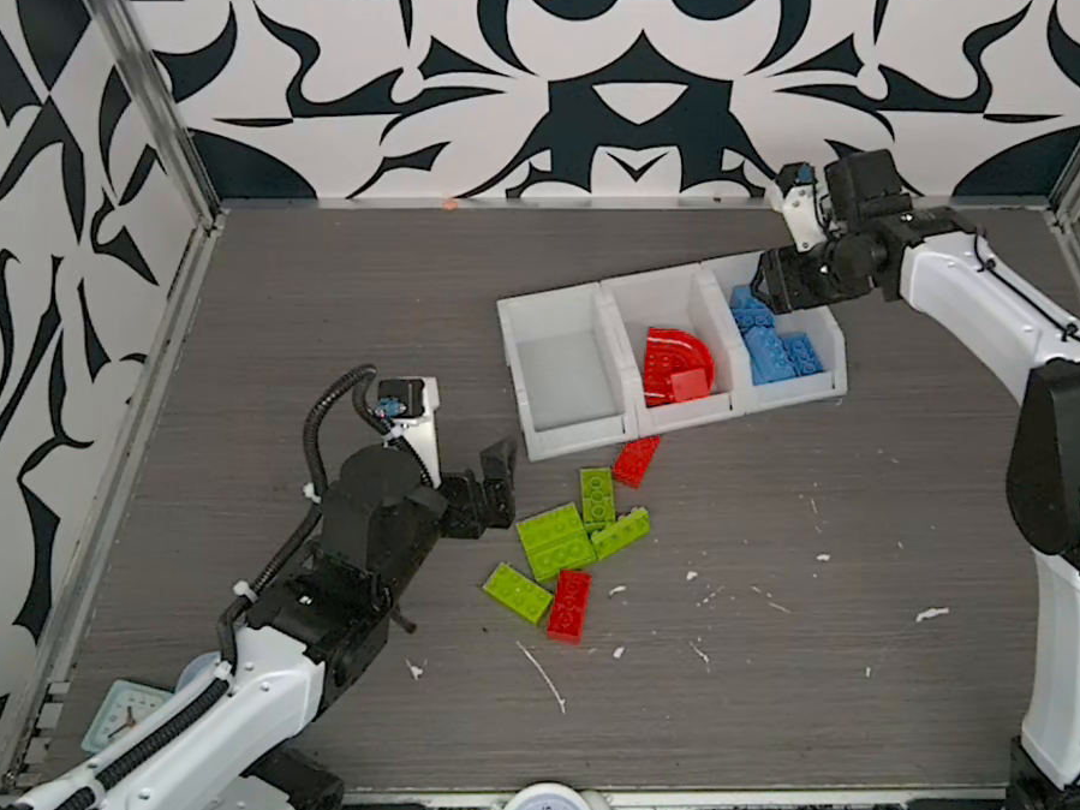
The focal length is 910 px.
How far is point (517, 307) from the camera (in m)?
1.03
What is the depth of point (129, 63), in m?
1.08
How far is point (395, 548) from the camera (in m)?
0.66
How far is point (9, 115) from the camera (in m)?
0.87
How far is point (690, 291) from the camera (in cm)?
108.1
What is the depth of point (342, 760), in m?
0.81
